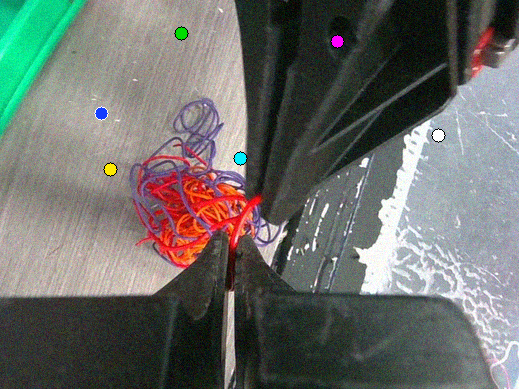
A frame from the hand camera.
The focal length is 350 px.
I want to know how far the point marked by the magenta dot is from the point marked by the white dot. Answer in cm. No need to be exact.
39
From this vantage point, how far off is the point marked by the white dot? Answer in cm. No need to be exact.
42
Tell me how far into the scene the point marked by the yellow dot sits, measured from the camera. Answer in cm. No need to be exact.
27
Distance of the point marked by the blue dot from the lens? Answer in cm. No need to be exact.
26
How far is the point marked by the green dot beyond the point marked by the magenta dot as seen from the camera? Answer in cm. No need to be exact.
20
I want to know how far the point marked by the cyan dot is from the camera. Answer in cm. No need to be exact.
31
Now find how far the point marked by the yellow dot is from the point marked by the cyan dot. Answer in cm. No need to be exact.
11
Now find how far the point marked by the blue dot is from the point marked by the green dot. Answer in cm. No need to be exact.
9
